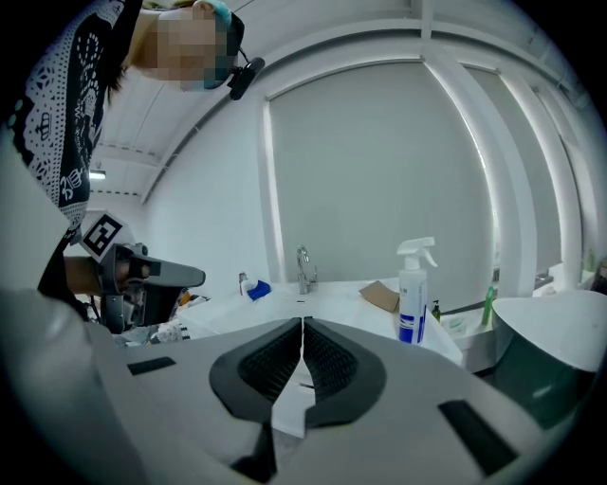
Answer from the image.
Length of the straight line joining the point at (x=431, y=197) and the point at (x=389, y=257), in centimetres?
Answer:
About 46.5 cm.
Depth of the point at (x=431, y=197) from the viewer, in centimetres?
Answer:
About 67.7 cm.
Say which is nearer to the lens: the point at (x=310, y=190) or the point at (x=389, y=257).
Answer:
The point at (x=389, y=257).
